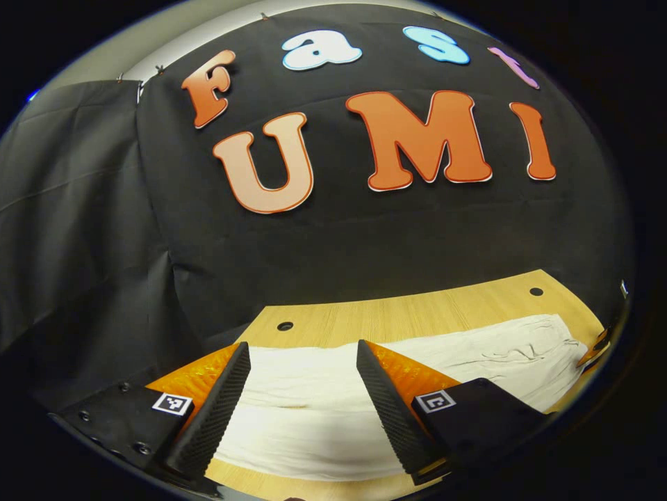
- Need the closer of the spot at pixel (x=352, y=282) and the spot at pixel (x=393, y=225) to the camera.
- the spot at pixel (x=393, y=225)
- How far is the spot at pixel (x=331, y=403) from me, looking through this camera?
- 364 mm
- Determine whether the spot at pixel (x=468, y=239) or the spot at pixel (x=346, y=358) is closer to the camera.
- the spot at pixel (x=346, y=358)
- Less than 300 mm from the camera: is that where the spot at pixel (x=136, y=229) is? (Y/N)
- N
- distance the spot at pixel (x=136, y=229) and the spot at pixel (x=468, y=239)
- 1068 mm
- Quick check: how far is the spot at pixel (x=352, y=282) from the spot at pixel (x=346, y=358)?
- 296 mm
